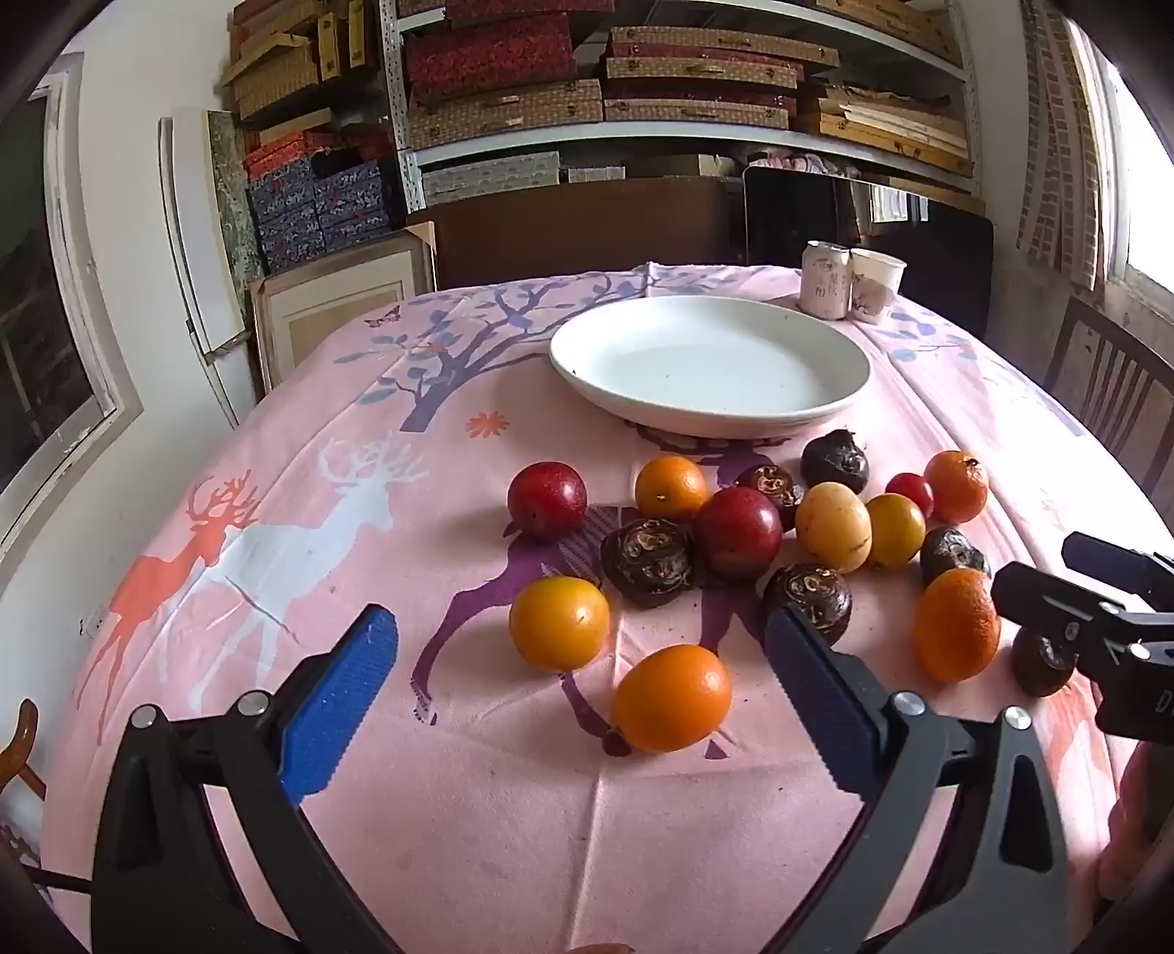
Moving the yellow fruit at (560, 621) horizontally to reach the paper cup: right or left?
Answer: right
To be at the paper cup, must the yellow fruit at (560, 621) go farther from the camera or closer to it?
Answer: farther
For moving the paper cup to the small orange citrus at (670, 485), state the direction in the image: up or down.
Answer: down
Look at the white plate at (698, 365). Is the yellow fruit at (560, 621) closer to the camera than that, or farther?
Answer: closer
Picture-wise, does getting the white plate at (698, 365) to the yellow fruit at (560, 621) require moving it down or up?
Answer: down
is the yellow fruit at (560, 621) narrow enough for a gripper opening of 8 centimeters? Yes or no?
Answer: Yes
